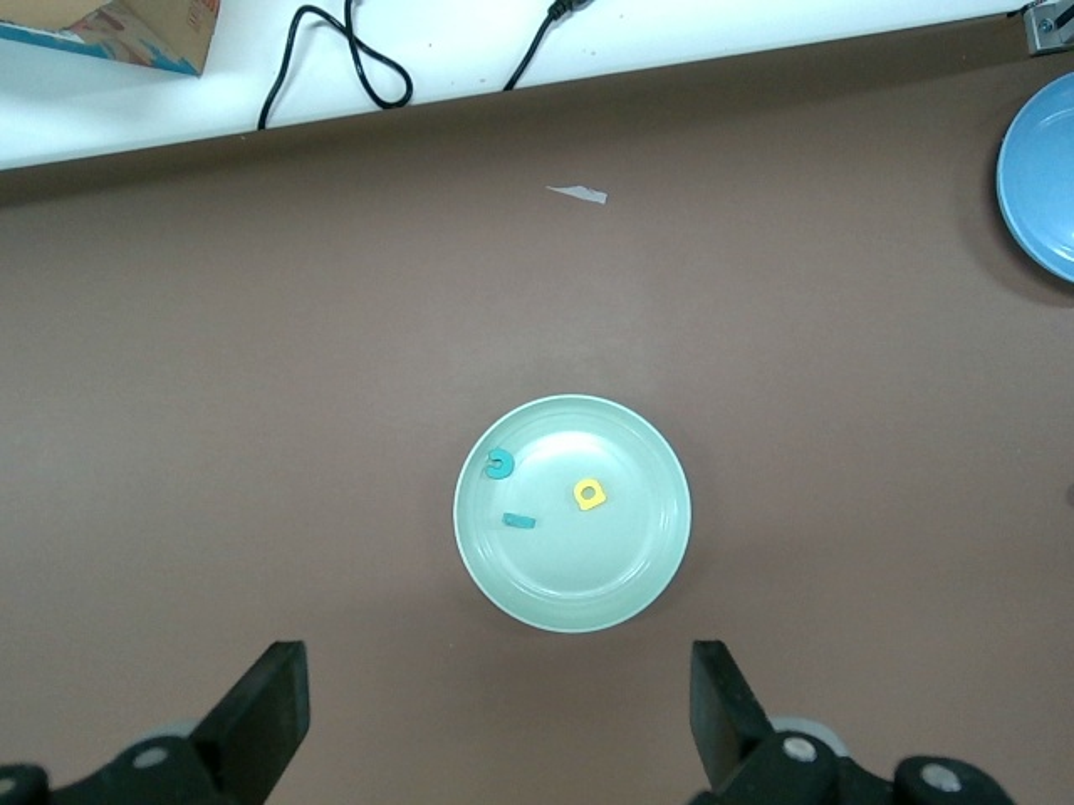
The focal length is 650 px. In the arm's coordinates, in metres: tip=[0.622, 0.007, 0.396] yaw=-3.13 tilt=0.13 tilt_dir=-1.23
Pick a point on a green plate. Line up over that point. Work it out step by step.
Green plate: at (573, 569)
Going straight down, the gripper lands at: (551, 497)
Gap right in the picture ≈ 0.018 m
Gap up in the picture ≈ -0.062 m
Picture right, in the arm's axes = (cos(yaw), sin(yaw)) = (cos(-3.13), sin(-3.13)) = (-1.000, -0.012)
Picture up, in the arm's axes = (-sin(yaw), cos(yaw)) = (0.012, -1.000)
Move = gap right × picture right + gap up × picture up = 0.018 × (-1.000, -0.012) + (-0.062) × (0.012, -1.000) = (-0.019, 0.062) m
Target = tip + move = (0.622, 0.007) + (-0.019, 0.062) = (0.603, 0.069) m
Length of the move = √((-0.019)² + 0.062²) = 0.065 m
Already lined up (within 0.02 m)? 0.065 ≥ 0.02, so no
